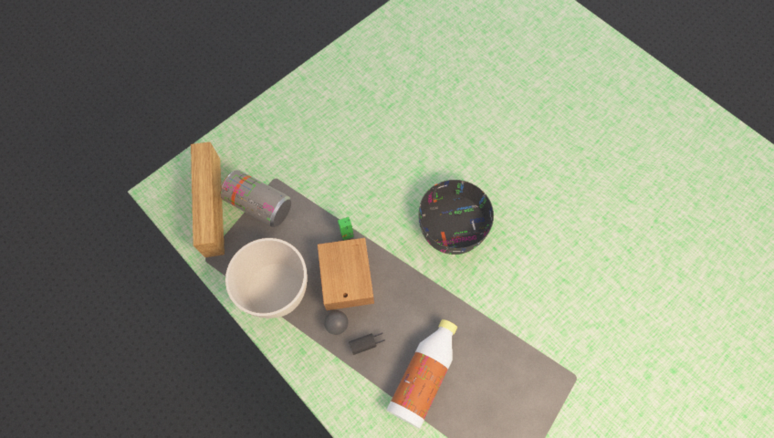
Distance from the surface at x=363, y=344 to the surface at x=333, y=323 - 6 cm
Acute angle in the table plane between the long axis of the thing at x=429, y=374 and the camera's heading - 28°
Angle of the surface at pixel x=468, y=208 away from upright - 90°
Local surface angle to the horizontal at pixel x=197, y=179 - 0°
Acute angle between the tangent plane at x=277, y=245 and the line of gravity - 8°
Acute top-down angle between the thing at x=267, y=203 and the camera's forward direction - 60°
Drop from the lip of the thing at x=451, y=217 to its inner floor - 5 cm
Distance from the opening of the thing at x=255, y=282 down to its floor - 8 cm
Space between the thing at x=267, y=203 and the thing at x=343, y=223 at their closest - 11 cm
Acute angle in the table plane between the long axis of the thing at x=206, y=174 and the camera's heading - 8°
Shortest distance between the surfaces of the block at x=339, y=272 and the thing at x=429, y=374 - 11 cm
